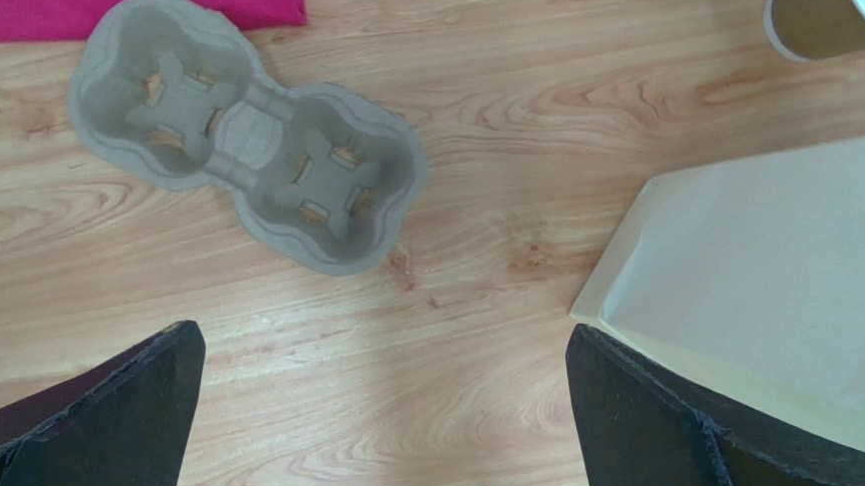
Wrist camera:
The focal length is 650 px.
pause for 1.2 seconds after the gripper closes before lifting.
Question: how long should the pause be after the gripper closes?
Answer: the pause should be 1.2 seconds.

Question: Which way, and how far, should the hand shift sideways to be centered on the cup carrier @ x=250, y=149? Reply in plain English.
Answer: Just about 0.083 meters left.

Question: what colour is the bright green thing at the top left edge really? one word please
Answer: pink

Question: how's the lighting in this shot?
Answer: it's fairly bright and even, with soft shadows on the surface.

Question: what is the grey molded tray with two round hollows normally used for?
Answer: carrying drinks

